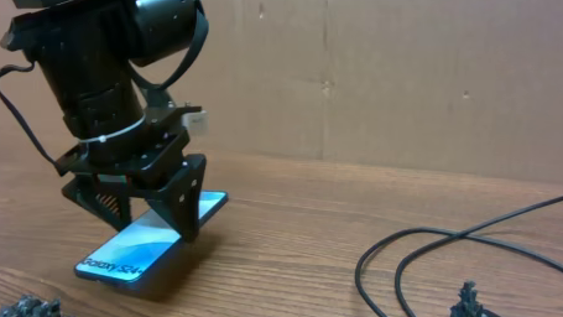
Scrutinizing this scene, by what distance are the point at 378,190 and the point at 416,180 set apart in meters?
0.07

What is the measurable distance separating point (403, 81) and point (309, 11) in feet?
0.55

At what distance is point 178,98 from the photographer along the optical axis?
706mm

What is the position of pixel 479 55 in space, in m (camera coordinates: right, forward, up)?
(0.255, 0.539, 0.133)

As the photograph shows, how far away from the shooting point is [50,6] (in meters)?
0.24

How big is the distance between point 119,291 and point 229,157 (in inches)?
13.34

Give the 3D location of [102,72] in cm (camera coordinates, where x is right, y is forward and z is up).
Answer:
(-12.7, 27.9, 6.1)

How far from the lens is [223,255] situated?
42.6cm

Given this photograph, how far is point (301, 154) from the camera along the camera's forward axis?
0.67m

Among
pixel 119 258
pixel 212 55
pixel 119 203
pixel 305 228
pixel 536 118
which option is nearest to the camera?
pixel 119 258

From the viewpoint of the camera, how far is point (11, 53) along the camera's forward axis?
80.0cm

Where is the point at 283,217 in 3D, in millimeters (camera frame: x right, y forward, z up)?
(2, 494, -72)

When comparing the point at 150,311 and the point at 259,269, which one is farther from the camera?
the point at 259,269

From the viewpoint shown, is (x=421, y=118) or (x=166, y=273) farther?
(x=421, y=118)

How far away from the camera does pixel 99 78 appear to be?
10.95 inches

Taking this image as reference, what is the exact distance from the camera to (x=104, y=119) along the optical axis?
29.0 centimetres

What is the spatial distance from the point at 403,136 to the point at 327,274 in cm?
29.0

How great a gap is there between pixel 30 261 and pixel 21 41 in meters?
0.27

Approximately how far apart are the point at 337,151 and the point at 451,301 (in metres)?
0.33

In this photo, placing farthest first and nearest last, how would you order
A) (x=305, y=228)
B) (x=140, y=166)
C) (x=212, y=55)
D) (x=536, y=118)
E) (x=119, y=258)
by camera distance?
(x=212, y=55), (x=536, y=118), (x=305, y=228), (x=119, y=258), (x=140, y=166)

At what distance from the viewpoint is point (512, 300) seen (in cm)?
35.9

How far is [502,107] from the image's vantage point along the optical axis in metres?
0.55

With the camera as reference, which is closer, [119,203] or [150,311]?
[150,311]
